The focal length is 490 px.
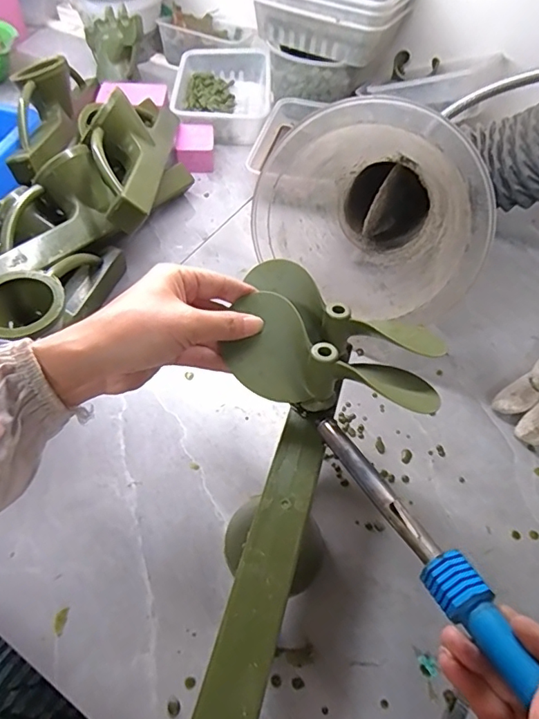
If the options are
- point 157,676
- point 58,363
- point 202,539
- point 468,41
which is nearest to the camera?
point 58,363

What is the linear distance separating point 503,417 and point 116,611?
1.288ft

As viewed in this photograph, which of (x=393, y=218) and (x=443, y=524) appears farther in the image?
(x=393, y=218)

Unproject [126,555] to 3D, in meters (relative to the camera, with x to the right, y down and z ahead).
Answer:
(-0.117, 0.158, 0.386)

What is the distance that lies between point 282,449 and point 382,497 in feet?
0.27

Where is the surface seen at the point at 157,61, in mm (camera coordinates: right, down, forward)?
(-214, -559, 909)

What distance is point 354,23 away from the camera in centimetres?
68.5

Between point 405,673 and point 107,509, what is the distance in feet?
0.84

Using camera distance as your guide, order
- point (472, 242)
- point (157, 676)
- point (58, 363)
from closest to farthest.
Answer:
point (58, 363)
point (157, 676)
point (472, 242)

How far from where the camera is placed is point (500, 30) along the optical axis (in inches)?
28.70

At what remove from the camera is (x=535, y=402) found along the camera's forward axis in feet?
1.64

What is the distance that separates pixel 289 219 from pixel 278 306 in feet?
0.66

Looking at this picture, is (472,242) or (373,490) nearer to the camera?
(373,490)

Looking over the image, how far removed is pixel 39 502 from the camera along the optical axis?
40.5 cm

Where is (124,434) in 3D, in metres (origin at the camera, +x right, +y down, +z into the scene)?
(-0.138, 0.071, 0.452)

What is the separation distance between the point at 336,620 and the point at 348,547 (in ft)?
0.18

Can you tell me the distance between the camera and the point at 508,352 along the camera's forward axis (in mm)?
549

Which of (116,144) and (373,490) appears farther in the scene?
(116,144)

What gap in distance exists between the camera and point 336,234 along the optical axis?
22.86 inches

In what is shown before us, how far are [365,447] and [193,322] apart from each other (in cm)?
23.0

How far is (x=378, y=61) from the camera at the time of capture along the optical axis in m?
0.80

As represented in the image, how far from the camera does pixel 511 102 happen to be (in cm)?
72.0

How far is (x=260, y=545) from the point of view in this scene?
0.31 meters
